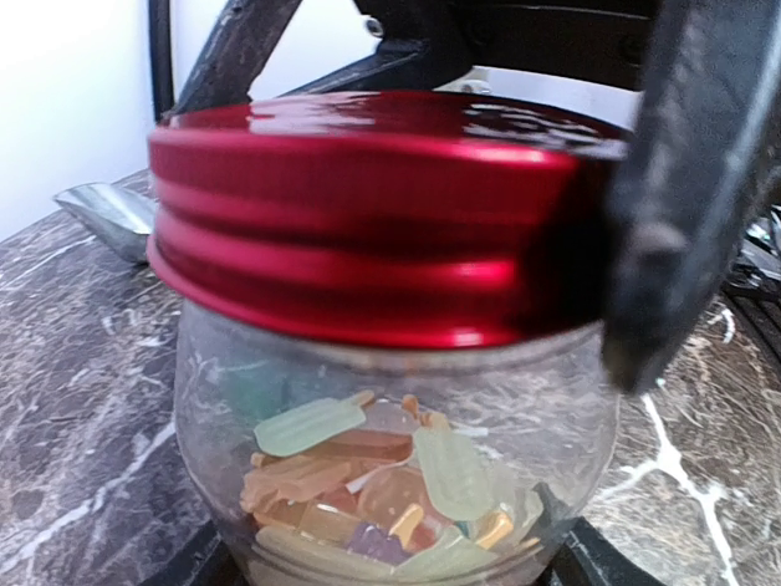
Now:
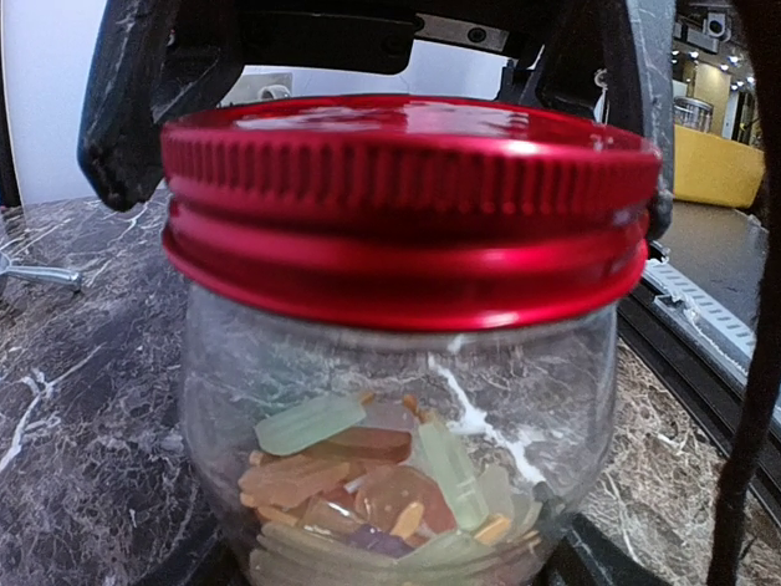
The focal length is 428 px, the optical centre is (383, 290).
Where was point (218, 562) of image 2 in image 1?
on the gripper
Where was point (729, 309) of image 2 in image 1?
out of view
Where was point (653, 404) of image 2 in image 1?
out of view
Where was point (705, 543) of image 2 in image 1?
out of view
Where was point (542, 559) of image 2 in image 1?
on the gripper
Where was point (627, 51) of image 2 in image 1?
moved
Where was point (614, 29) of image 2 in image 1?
moved
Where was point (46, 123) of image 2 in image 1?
hidden
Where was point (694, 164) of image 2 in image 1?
out of view
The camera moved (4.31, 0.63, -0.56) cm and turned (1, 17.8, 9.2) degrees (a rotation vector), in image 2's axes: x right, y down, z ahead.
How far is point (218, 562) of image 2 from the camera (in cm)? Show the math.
Match in image 1: it moves with the camera, so can't triangulate
Estimated depth ≈ 6.2 cm
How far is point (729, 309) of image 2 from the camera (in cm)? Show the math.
Match in image 1: out of view, so can't triangulate
Estimated depth ≈ 26.2 cm
